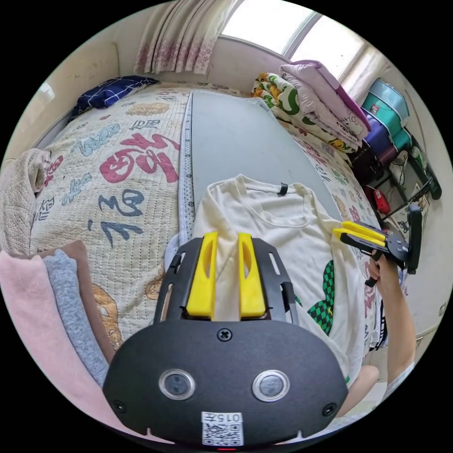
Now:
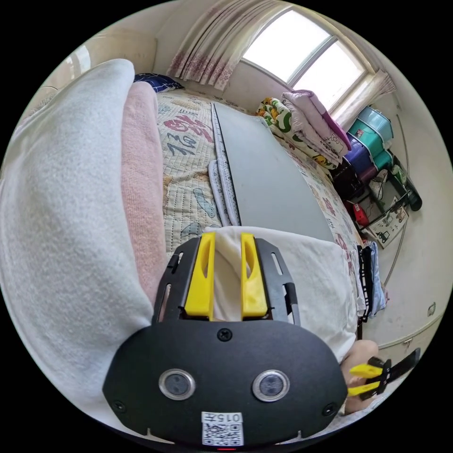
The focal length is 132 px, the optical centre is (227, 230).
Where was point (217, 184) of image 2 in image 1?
hidden
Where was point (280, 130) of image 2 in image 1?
[285, 112]
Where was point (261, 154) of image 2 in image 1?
[263, 172]
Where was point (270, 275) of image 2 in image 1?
moved
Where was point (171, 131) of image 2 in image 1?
[107, 186]
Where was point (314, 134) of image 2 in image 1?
[328, 115]
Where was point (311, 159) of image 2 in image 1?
[327, 145]
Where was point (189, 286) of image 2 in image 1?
moved
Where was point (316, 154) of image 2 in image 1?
[332, 138]
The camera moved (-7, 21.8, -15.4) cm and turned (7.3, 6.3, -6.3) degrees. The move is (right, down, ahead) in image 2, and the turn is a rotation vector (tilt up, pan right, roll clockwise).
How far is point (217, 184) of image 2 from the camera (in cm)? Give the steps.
Same point in image 1: hidden, so can't triangulate
Depth ≈ 30.1 cm
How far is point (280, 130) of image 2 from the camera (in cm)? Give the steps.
Same point in image 1: (285, 112)
Lens distortion: too large to triangulate
Depth ≈ 88.5 cm
